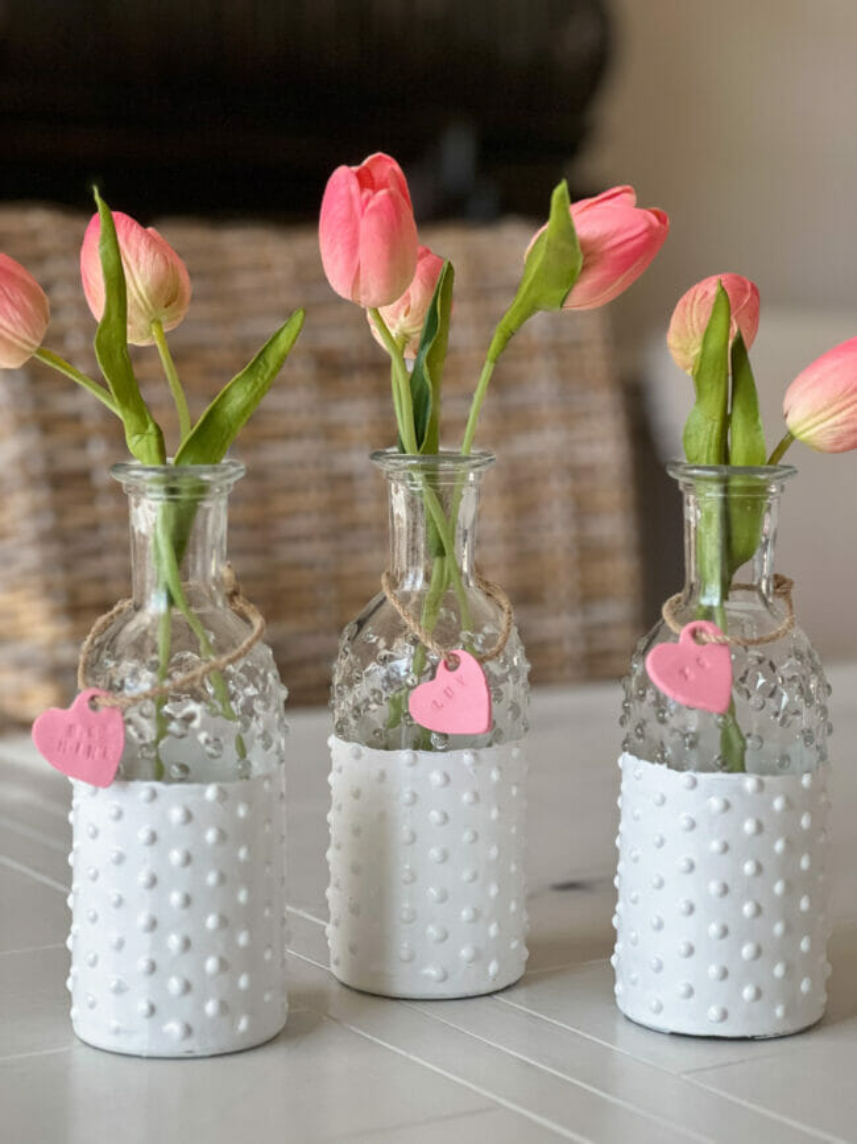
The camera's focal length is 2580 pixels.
Operator: How far off is the green leaf at pixel (119, 350) from whoever took this picture in centimeters?
Robot: The green leaf at pixel (119, 350) sits about 77.7 cm away.
Operator: In three-dimensional space, how far apart are the green leaf at pixel (119, 350) and the hobbnail glass vase at pixel (183, 798) in centimeters?
Robot: Roughly 13.7 cm in a straight line.
Operator: Depth to the pink heart tag at pixel (82, 739), please. In centimeters, please.
Robot: Close to 78.6 cm.
Operator: Can you tell how far the hobbnail glass vase at pixel (183, 798) is from the camera in centimeters?
Robot: 78.8 cm or so.
